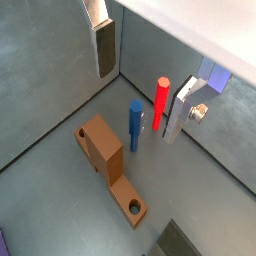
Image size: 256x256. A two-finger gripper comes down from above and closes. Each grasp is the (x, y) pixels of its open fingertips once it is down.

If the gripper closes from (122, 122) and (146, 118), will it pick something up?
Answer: Yes

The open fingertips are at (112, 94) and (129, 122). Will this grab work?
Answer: No

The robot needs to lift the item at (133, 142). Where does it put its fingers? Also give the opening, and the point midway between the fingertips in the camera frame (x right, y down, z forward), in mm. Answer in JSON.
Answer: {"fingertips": [[122, 120], [147, 122]], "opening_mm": 43, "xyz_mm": [18, -10, 279]}

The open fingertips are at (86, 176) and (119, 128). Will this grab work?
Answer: Yes

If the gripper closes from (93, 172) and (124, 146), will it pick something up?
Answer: Yes

